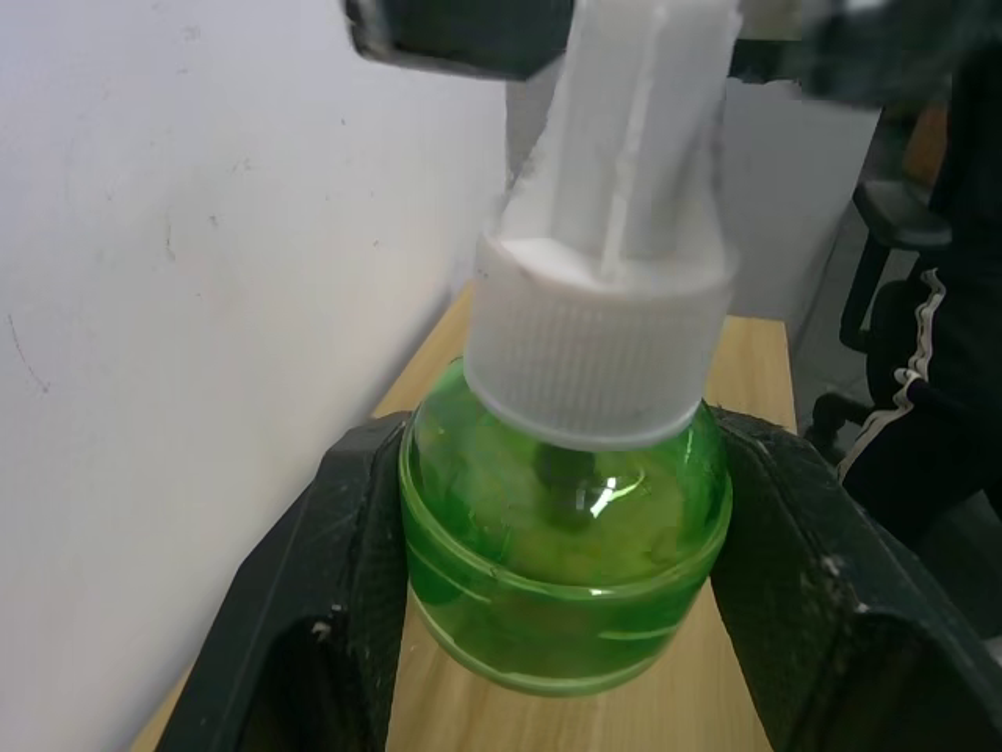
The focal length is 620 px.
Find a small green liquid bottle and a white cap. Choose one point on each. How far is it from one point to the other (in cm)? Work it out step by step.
Small green liquid bottle: at (561, 563), depth ≈ 6.6 cm
White cap: at (606, 265), depth ≈ 5.5 cm
Offset in the image plane ≈ 3.0 cm
Depth offset = 6.6 - 5.5 = 1.1 cm
Distance = sqrt(offset in the image plane^2 + depth offset^2) = sqrt(3.0^2 + 1.1^2) = 3.2 cm
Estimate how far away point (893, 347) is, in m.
0.832
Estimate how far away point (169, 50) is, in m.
0.231
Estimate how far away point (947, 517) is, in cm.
81.4
